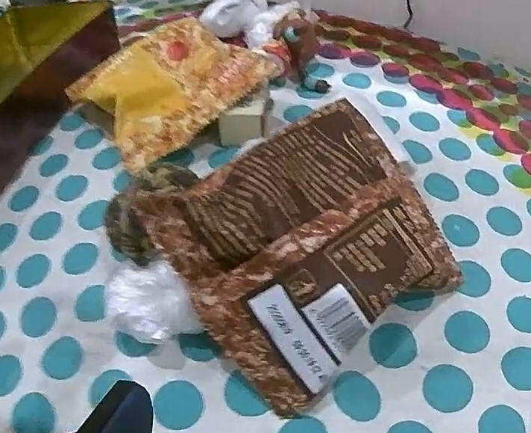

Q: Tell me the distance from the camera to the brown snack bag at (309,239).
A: The brown snack bag at (309,239) lies at roughly 19 cm from the camera.
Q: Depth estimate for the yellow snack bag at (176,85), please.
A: The z-distance from the camera to the yellow snack bag at (176,85) is 31 cm.
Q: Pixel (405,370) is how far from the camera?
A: Relative to the camera, pixel (405,370) sits at a depth of 20 cm.
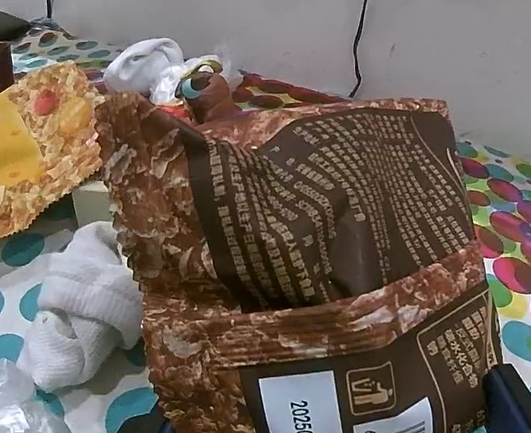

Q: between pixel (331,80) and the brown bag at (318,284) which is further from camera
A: Of pixel (331,80) and the brown bag at (318,284), the one sitting further away is pixel (331,80).
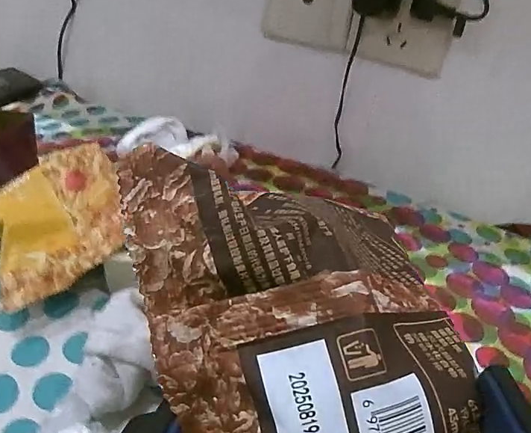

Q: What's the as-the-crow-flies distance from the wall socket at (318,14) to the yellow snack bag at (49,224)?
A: The vector from the wall socket at (318,14) to the yellow snack bag at (49,224) has a length of 28 cm.
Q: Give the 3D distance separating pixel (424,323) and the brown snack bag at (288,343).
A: Taking depth into account, pixel (424,323) and the brown snack bag at (288,343) are 3 cm apart.
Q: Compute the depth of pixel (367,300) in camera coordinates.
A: The range from the camera to pixel (367,300) is 9 cm.
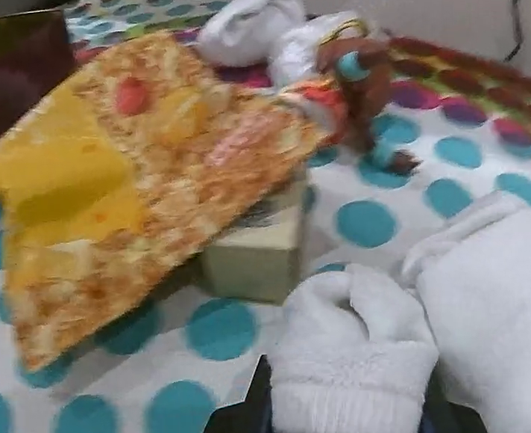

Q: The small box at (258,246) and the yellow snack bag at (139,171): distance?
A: The vector from the small box at (258,246) to the yellow snack bag at (139,171) has a length of 6 cm.
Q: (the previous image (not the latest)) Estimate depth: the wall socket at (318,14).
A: The distance from the camera to the wall socket at (318,14) is 38 cm.
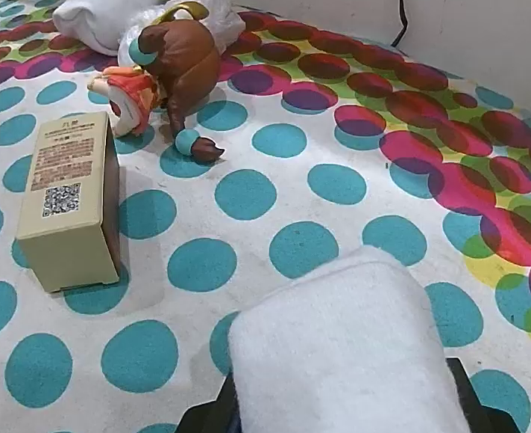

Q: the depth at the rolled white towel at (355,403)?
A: From the look of it, the rolled white towel at (355,403) is 7 cm from the camera.
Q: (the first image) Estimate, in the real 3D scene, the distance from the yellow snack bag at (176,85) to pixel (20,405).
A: The 3D distance between the yellow snack bag at (176,85) and pixel (20,405) comes to 22 cm.
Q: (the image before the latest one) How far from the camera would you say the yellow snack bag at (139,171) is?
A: In camera coordinates, the yellow snack bag at (139,171) has a depth of 16 cm.
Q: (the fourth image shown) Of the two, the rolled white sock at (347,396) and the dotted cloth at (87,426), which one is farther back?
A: Of the rolled white sock at (347,396) and the dotted cloth at (87,426), the camera is farther from the dotted cloth.
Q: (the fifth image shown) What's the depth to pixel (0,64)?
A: The depth of pixel (0,64) is 27 cm.
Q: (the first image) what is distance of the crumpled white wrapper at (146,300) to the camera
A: The estimated depth of the crumpled white wrapper at (146,300) from the camera is 20 cm.
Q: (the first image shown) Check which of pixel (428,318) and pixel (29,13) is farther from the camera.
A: For pixel (428,318) versus pixel (29,13), the deeper object is pixel (29,13).
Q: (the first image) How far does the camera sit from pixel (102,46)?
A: Along the camera's viewing axis, pixel (102,46) is 38 cm out.
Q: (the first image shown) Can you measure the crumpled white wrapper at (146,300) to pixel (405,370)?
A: distance from the crumpled white wrapper at (146,300) to pixel (405,370) is roughly 12 cm
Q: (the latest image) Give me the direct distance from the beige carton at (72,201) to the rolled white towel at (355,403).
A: The vector from the beige carton at (72,201) to the rolled white towel at (355,403) has a length of 11 cm.
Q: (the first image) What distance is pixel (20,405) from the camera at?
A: The range from the camera to pixel (20,405) is 20 cm.
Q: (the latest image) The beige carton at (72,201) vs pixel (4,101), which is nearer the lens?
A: In the depth comparison of the beige carton at (72,201) and pixel (4,101), the closer one is the beige carton at (72,201).
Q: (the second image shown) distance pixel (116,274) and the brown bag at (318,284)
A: Going straight from pixel (116,274) to the brown bag at (318,284) covers 10 cm.
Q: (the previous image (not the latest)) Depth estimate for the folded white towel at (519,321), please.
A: Along the camera's viewing axis, the folded white towel at (519,321) is 9 cm out.
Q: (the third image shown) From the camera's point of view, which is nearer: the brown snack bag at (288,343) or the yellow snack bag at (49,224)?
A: For the brown snack bag at (288,343) versus the yellow snack bag at (49,224), closer to the camera is the brown snack bag.
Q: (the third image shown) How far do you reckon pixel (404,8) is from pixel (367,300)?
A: Pixel (404,8) and pixel (367,300) are 33 cm apart.
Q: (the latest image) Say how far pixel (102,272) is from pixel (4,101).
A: A string stretched from pixel (102,272) to pixel (4,101) would measure 16 cm.
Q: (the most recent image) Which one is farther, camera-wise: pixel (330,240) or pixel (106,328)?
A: Of pixel (330,240) and pixel (106,328), the one farther from the camera is pixel (330,240).
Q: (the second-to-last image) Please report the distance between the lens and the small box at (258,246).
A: The distance between the lens and the small box at (258,246) is 14 cm.
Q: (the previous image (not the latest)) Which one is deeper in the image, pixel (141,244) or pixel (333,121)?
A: Of pixel (333,121) and pixel (141,244), the one farther from the camera is pixel (333,121).
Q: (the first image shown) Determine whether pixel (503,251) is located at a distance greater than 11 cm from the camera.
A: yes
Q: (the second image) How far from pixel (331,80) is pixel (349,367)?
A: The distance of pixel (349,367) from pixel (331,80) is about 34 cm.
